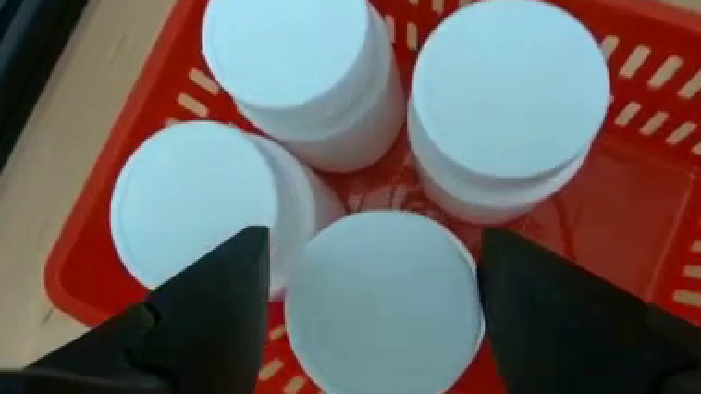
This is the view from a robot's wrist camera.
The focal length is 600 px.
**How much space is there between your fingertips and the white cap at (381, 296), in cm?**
1.2 centimeters

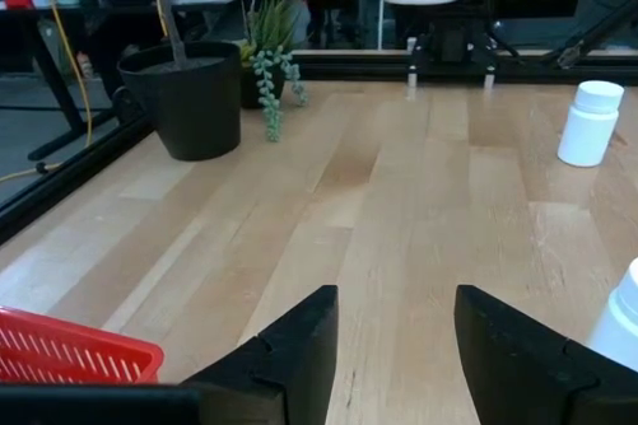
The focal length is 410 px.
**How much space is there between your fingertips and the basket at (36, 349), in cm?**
18.7 centimeters

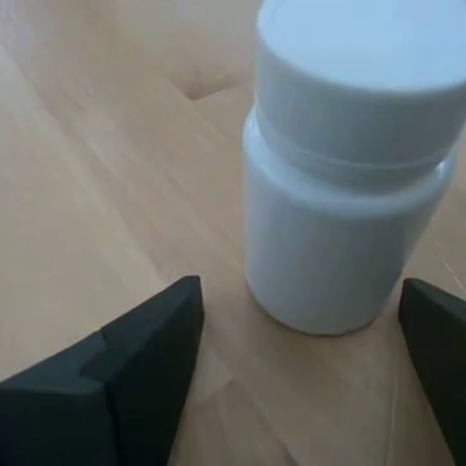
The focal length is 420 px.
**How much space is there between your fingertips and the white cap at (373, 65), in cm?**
6.6 centimeters

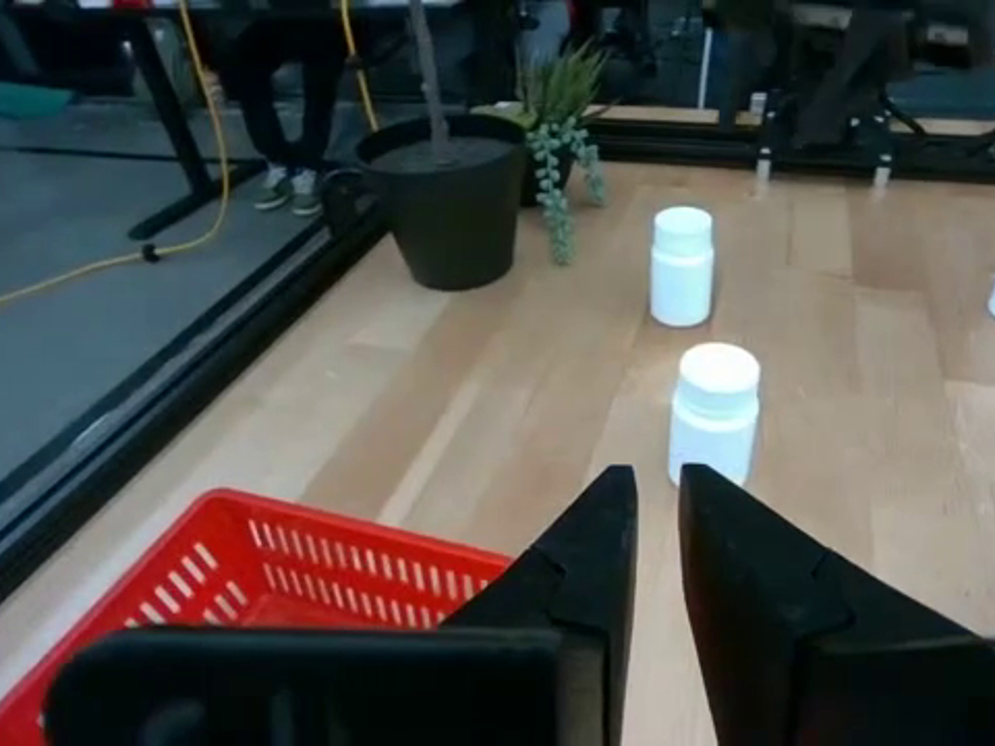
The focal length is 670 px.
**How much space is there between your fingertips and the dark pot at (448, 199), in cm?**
36.3 centimeters

